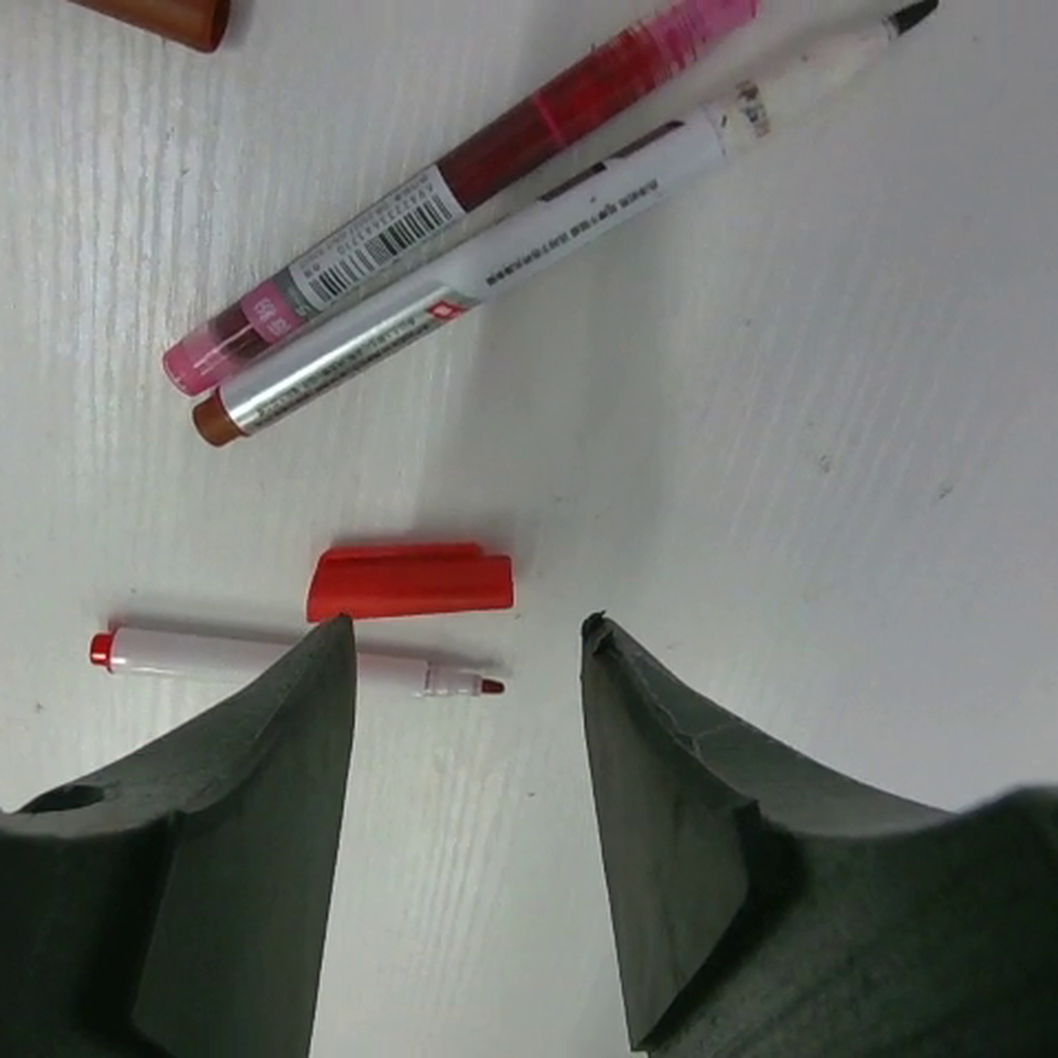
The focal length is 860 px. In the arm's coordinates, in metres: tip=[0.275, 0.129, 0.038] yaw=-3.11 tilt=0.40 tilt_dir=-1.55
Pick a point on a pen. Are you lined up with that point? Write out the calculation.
Pen: pixel (613, 192)
Spot straight below the gripper: (468, 558)
Gap right in the image ≈ 0.023 m
Gap up in the image ≈ 0.068 m
Image right, in the arm's axes = (cos(yaw), sin(yaw)) = (cos(-3.11), sin(-3.11)) = (-1.000, -0.032)
Image up, in the arm's axes = (-sin(yaw), cos(yaw)) = (0.032, -1.000)
Move = gap right · image right + gap up · image up = 0.023 · (-1.000, -0.032) + 0.068 · (0.032, -1.000) = (-0.021, -0.069) m
New position = tip + move = (0.275, 0.129) + (-0.021, -0.069) = (0.254, 0.060) m
Length of the move = √((-0.021)² + (-0.069)²) = 0.072 m
Lined up (within 0.02 m)? 0.072 ≥ 0.02, so no
